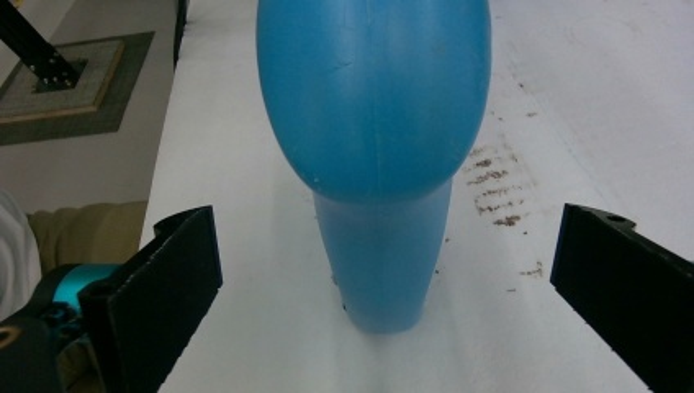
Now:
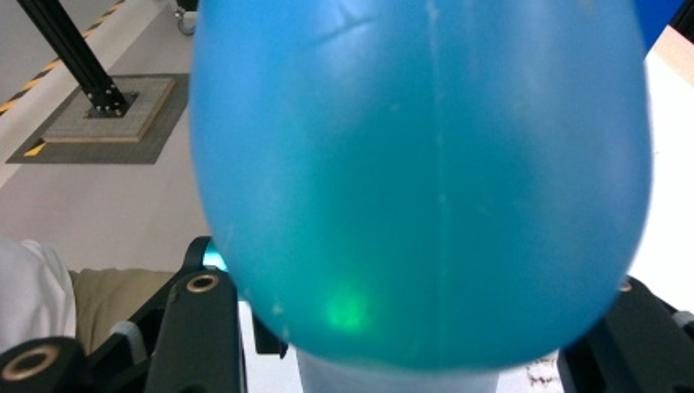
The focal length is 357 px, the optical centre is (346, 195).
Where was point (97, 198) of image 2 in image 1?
[64, 173]
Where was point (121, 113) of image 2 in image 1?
[72, 83]
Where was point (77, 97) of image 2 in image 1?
[20, 72]
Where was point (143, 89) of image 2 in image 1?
[91, 55]
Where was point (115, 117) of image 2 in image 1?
[66, 88]
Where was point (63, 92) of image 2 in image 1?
[4, 70]
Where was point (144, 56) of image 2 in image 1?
[86, 20]
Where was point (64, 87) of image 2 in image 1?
[5, 64]
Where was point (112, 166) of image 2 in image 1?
[73, 139]
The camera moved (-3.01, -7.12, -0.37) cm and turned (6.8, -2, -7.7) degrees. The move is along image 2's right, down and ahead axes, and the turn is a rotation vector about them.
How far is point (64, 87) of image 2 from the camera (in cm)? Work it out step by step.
In image 1: (5, 64)
Lens distortion: small
With the camera's turn undone = (5, 64) rotated by (-6.8, 2, 7.7) degrees = (57, 73)
Shift in y = 73 - 87 = -14 px
Pixels from centre = 73 - 195 = -122 px
Depth = (focal length · move down - pixels from centre · move ahead) / shift = (357 · (-7.12) - (-122) · (-0.37)) / (-14) = (-2541.84 - 45.14) / (-14) = -2586.98 / (-14) = 184.8 cm
